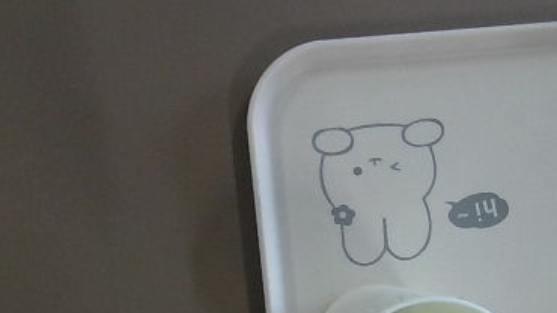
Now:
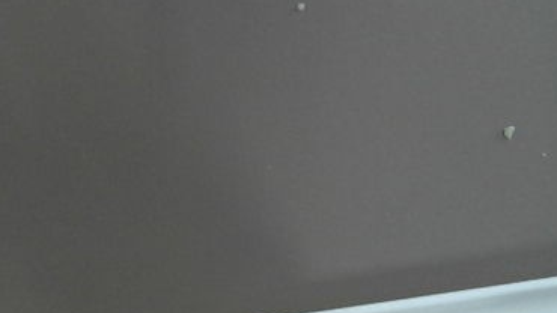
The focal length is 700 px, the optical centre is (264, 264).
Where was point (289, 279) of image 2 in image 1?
[353, 19]
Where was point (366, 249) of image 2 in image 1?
out of view
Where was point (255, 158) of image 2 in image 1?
out of view
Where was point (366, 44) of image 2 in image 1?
out of view
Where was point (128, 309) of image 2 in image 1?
[228, 35]
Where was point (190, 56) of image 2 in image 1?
out of view
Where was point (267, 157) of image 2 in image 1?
out of view
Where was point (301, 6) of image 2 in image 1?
out of view
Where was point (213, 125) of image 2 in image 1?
out of view
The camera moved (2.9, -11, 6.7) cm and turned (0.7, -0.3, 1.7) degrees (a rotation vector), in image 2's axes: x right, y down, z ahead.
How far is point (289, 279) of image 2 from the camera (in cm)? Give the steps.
Same point in image 1: (353, 19)
Lens distortion: small
Without the rotation = (353, 19) rotated by (-0.7, 0.3, -1.7) degrees = (349, 26)
Shift in y = 26 - 279 = -253 px
Pixels from centre = 26 - 264 = -238 px
Depth = (focal length × move down - pixels from centre × move ahead) / shift = (700 × (-11) - (-238) × 6.7) / (-253) = (-7700 - (-1594.6)) / (-253) = -6105.4 / (-253) = 24.1 cm
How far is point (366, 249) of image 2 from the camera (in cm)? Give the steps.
Same point in image 1: out of view, so can't triangulate
Depth ≈ 24.1 cm
